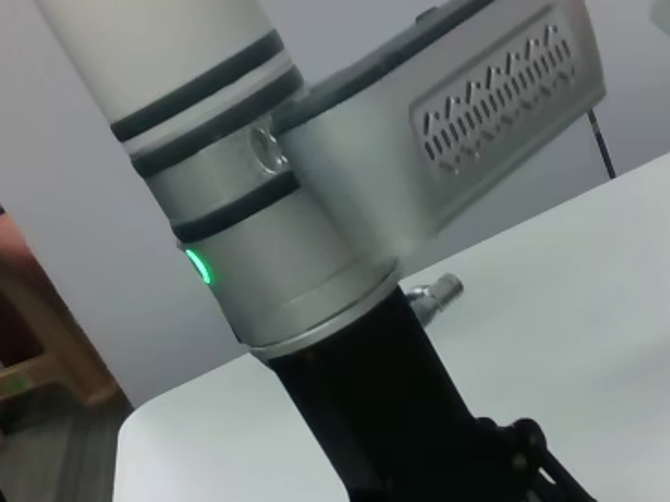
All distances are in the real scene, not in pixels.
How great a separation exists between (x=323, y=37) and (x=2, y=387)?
2.108 m

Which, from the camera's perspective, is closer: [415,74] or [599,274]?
[415,74]

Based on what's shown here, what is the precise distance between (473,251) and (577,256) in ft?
0.279

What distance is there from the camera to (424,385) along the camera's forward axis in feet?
1.119

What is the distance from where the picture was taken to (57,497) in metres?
2.263

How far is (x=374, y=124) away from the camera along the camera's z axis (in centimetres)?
29.1

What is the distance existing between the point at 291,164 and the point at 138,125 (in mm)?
43

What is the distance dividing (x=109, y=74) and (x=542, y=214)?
474mm

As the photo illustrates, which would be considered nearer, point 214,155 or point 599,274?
point 214,155

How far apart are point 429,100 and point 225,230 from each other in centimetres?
6.8

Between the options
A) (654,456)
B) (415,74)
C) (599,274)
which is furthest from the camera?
(599,274)

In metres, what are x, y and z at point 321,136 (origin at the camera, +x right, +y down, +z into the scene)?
(-0.004, -0.030, 0.294)

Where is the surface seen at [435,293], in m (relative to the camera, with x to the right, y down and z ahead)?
(0.063, 0.027, 0.700)

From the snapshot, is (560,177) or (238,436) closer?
(238,436)

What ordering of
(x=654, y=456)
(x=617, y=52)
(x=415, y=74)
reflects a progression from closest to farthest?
(x=415, y=74)
(x=654, y=456)
(x=617, y=52)

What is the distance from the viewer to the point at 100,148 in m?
0.729

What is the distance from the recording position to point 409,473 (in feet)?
1.117

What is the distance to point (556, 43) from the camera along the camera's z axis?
322 millimetres

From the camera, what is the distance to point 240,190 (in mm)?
310

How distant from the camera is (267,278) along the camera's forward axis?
1.044 feet

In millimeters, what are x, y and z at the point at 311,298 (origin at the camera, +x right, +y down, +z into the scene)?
(-7, 14, 319)

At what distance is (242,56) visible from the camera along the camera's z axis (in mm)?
307

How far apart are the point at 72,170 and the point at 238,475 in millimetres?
240
